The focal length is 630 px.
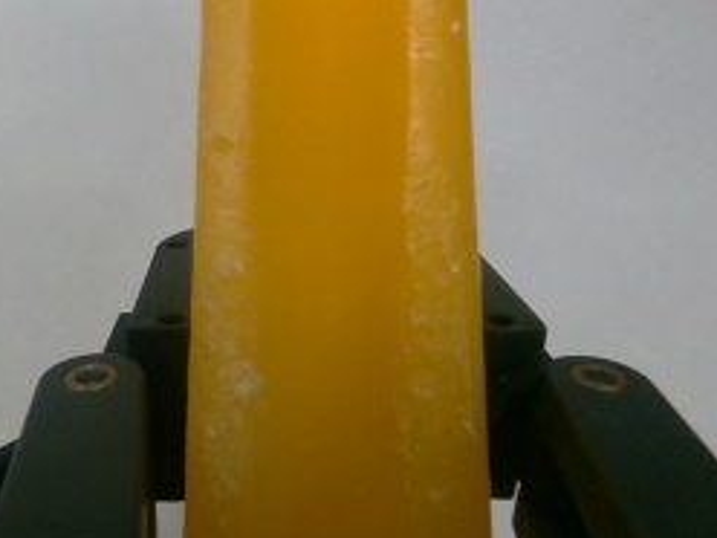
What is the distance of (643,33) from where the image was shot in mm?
255

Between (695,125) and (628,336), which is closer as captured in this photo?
(628,336)

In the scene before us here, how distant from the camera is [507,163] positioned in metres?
0.225

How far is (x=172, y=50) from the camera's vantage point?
0.208 meters

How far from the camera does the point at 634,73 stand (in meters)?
0.248

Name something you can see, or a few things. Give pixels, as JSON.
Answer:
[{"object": "block", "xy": [336, 238]}]

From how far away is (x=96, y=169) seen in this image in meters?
0.190

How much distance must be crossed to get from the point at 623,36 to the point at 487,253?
0.106 metres

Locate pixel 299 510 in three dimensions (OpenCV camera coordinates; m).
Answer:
(-0.006, 0.024, 0.061)

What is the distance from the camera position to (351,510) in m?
0.062

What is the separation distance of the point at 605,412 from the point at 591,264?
0.156 metres

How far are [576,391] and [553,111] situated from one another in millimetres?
178

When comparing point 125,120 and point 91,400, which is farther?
point 125,120

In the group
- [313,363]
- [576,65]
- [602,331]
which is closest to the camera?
[313,363]

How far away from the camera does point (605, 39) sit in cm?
25.0

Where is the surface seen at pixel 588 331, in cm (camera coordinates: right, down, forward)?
(7.3, 2.0, 21.4)

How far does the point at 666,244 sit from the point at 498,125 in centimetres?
7.0

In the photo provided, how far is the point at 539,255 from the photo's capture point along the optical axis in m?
0.218
